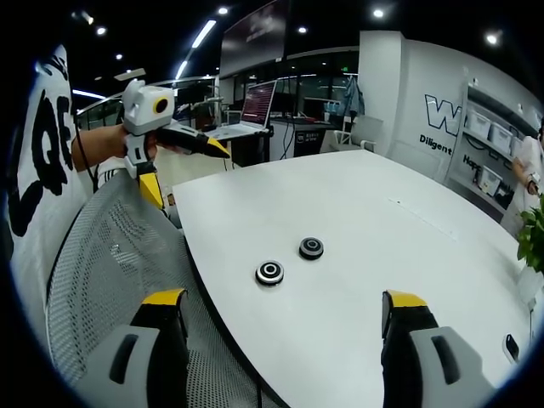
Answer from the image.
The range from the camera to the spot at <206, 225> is 14.6 in.
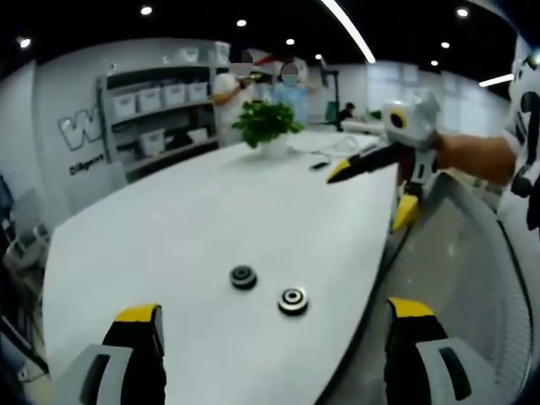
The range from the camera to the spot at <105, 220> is 21.7 in.
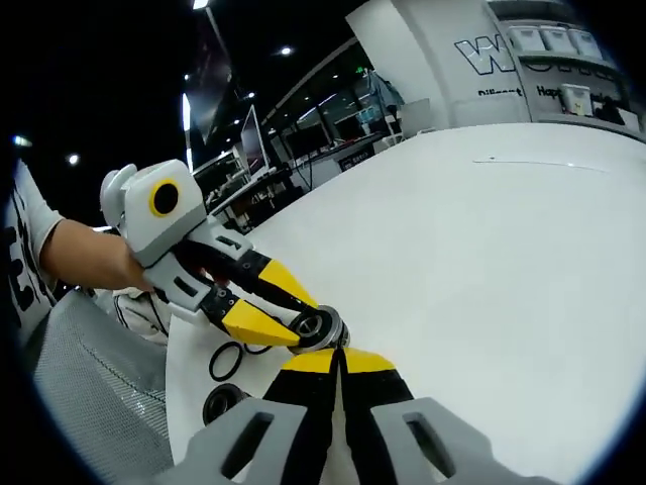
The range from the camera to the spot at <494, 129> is 19.6 in.
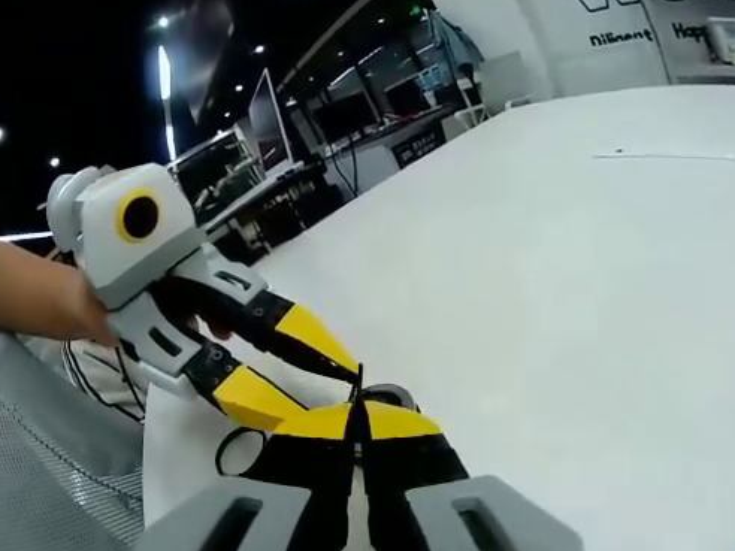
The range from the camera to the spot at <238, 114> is 177.3 in.
